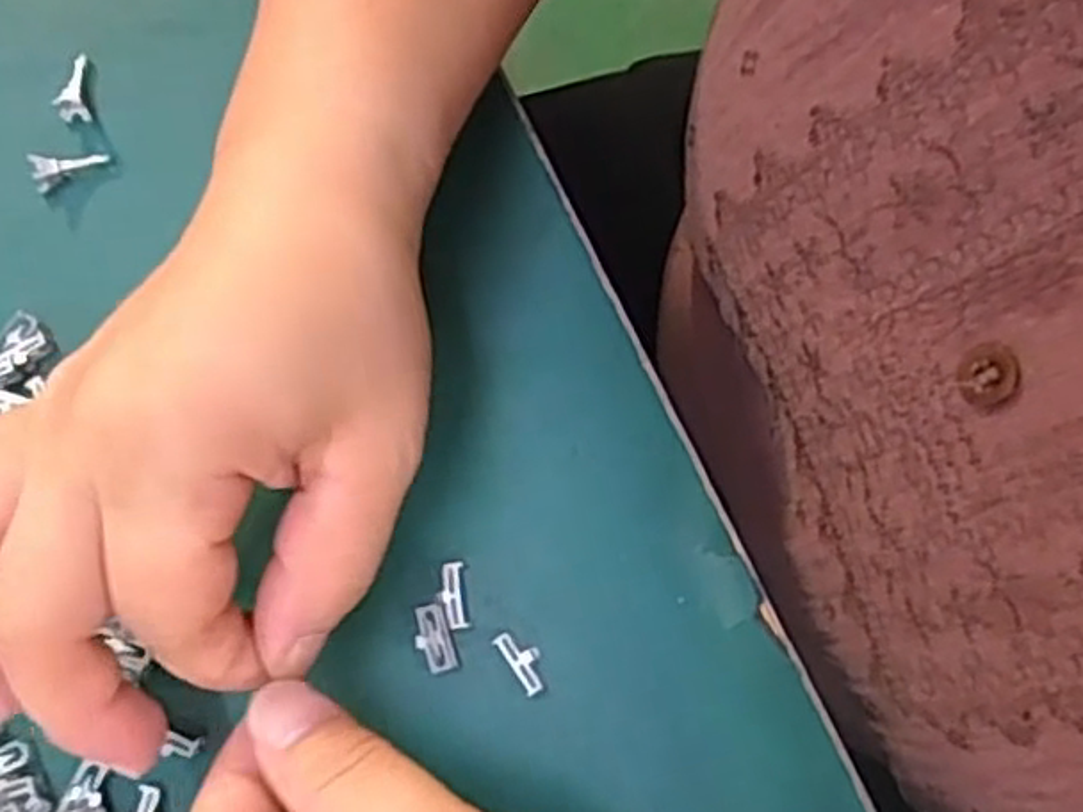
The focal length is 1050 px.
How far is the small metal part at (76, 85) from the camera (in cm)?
30.0
